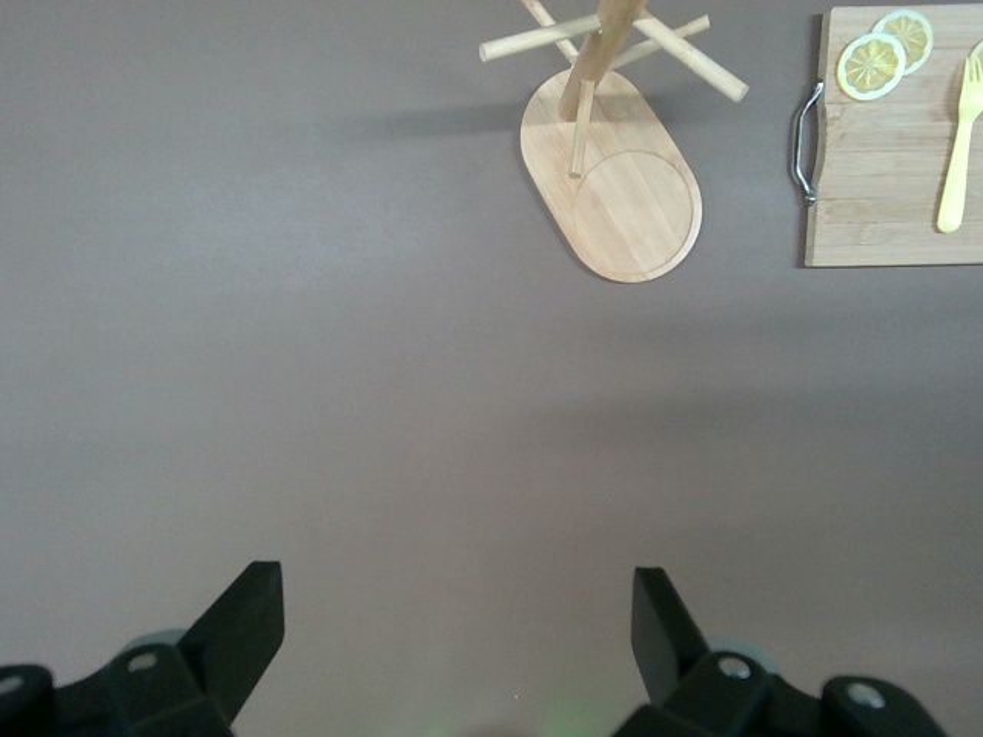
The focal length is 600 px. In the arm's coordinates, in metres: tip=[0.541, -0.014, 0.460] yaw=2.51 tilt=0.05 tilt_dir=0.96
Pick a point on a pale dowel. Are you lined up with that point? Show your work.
Pale dowel: pixel (524, 42)
Where the gripper would land: (486, 372)
Error right in the picture ≈ 0.031 m
Error up in the picture ≈ 0.225 m
Picture right, in the arm's axes = (cos(yaw), sin(yaw)) = (cos(2.51), sin(2.51)) = (-0.807, 0.590)
Picture up, in the arm's axes = (-sin(yaw), cos(yaw)) = (-0.590, -0.807)
Move = error right × picture right + error up × picture up = 0.031 × (-0.807, 0.590) + 0.225 × (-0.590, -0.807) = (-0.158, -0.163) m
Goal = tip + move = (0.541, -0.014) + (-0.158, -0.163) = (0.383, -0.177) m
Distance to move = √((-0.158)² + (-0.163)²) = 0.227 m
Lined up (within 0.02 m)? 0.227 ≥ 0.02, so no
